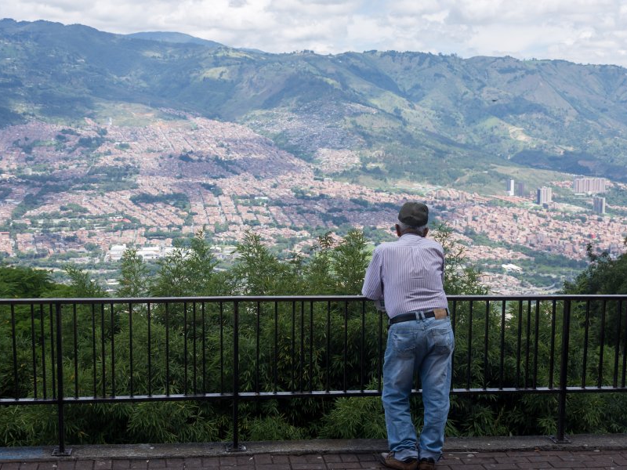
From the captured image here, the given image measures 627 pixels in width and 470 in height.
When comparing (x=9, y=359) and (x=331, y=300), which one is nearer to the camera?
(x=331, y=300)

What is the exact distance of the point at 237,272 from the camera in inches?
406

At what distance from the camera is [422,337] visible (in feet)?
15.5

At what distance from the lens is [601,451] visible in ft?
17.9

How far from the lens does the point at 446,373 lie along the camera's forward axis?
16.0 ft

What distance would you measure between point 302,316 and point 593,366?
4.58 metres

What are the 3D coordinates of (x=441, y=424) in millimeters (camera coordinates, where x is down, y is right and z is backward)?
(1285, 870, -4890)

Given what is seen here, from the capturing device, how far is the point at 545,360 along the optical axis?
7711mm

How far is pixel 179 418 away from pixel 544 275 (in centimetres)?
7317

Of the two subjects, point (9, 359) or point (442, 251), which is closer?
point (442, 251)

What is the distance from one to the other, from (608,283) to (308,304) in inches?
1045

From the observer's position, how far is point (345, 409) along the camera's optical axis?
634 centimetres

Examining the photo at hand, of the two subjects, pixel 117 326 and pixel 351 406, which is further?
pixel 117 326

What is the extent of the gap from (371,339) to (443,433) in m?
2.18

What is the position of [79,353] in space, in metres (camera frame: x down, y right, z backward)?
(1.27, -2.50, -7.69)

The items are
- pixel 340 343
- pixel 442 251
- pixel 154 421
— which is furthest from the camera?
pixel 340 343

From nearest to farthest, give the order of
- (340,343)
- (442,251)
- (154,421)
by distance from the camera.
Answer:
1. (442,251)
2. (154,421)
3. (340,343)

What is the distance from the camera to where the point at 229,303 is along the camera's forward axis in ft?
28.1

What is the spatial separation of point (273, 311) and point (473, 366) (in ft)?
6.90

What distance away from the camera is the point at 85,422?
6.34 meters

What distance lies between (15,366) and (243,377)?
2.18m

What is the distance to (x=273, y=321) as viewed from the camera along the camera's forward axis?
7108 mm

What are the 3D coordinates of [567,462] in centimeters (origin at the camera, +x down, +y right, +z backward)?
(165, 184, -522)
